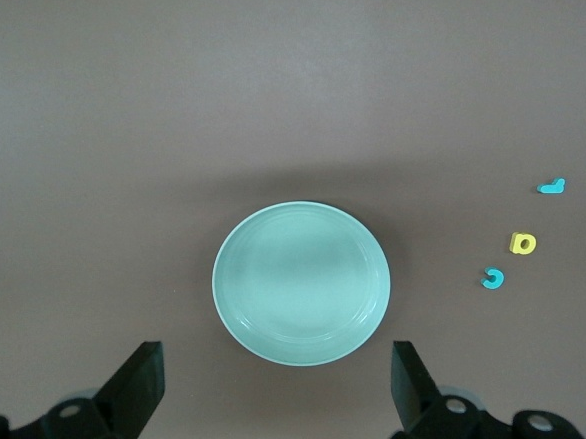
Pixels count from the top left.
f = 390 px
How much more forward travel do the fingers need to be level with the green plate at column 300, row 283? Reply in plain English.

The forward offset of the green plate at column 300, row 283 from the gripper's fingertips along the approach axis is 28cm.

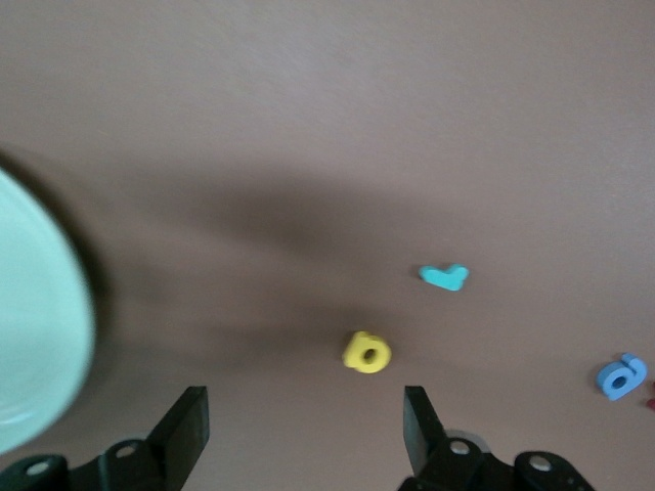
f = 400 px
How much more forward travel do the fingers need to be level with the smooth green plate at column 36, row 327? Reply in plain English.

The forward offset of the smooth green plate at column 36, row 327 from the gripper's fingertips along the approach axis is 7cm.

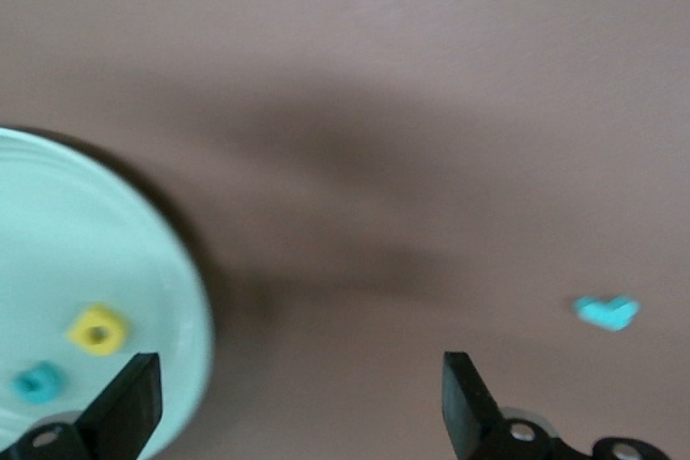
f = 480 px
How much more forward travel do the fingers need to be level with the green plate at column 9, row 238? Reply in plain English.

The forward offset of the green plate at column 9, row 238 from the gripper's fingertips along the approach axis is 8cm.

